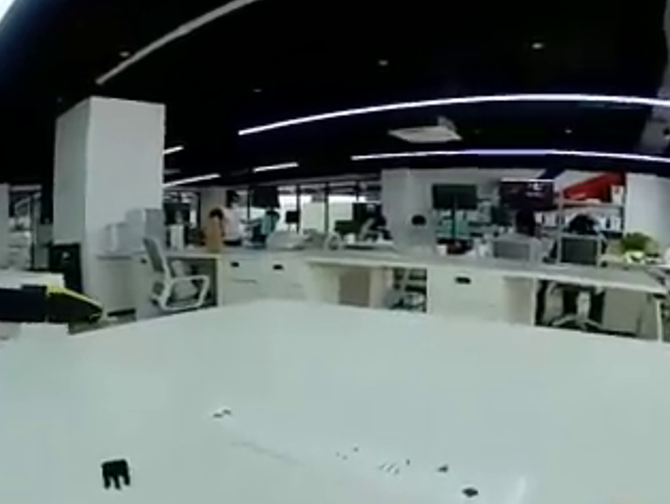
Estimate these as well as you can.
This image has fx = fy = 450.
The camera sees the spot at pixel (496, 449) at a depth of 31 cm.
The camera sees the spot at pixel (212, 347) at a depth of 62 cm.
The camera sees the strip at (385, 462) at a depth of 29 cm.
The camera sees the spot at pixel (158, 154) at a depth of 501 cm.
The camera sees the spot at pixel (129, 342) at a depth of 64 cm.
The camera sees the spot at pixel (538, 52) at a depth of 345 cm.
